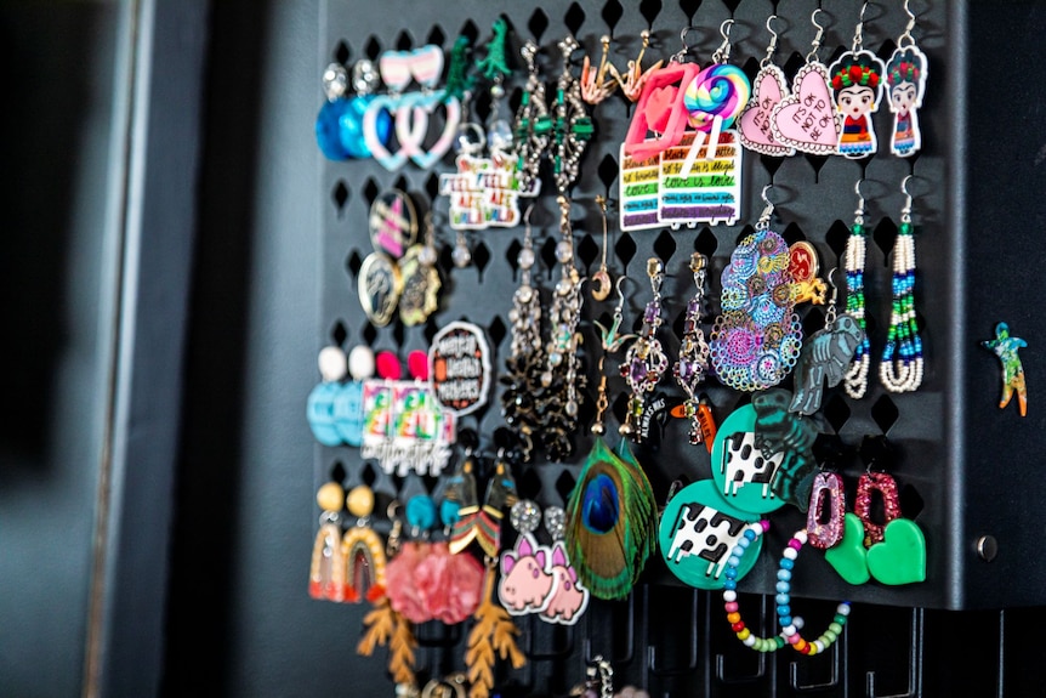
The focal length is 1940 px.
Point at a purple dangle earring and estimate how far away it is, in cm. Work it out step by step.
Pixel: (694, 352)
Opposite edges: (692, 442), (697, 253)
Size in the image = √((697 − 692)² + (442 − 253)²) = 189 px
Actual size ≈ 6.0 cm
Distance = focal length × actual size / size in the image = 1940 × 6.0 / 189 = 61.6 cm
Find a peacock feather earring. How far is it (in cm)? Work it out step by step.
Pixel: (609, 501)
Opposite edges: (609, 596), (621, 276)
Size in the image = √((621 − 609)² + (596 − 276)²) = 320 px
Actual size ≈ 10.3 cm
Distance = focal length × actual size / size in the image = 1940 × 10.3 / 320 = 62.4 cm
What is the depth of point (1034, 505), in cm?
57.5
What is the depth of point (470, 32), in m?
0.679
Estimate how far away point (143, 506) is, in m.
0.763
